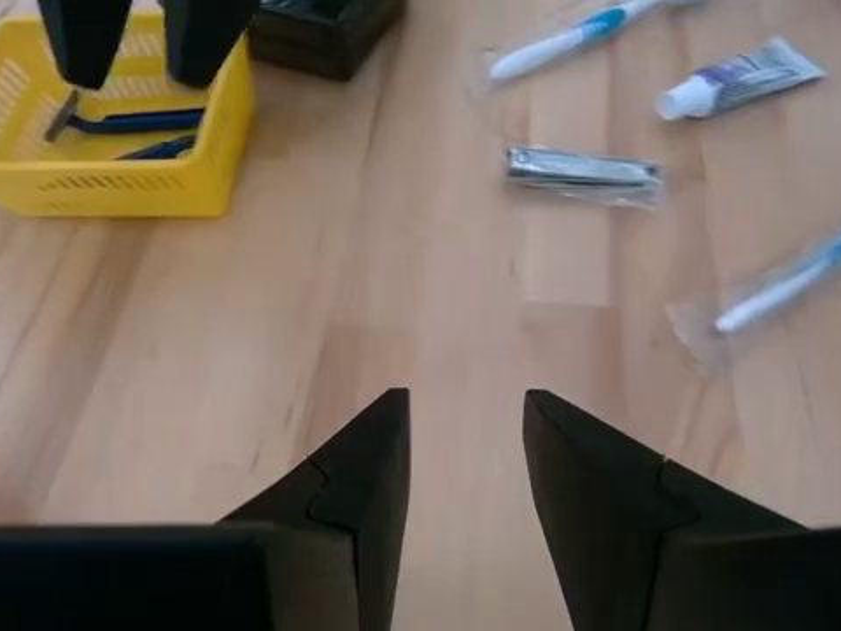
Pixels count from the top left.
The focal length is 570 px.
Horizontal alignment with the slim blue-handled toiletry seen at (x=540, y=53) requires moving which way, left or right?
right
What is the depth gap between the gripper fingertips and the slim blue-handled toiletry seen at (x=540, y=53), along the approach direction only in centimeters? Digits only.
27.3
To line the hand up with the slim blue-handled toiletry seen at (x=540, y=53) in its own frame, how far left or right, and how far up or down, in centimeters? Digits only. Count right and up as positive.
6.2, 9.0
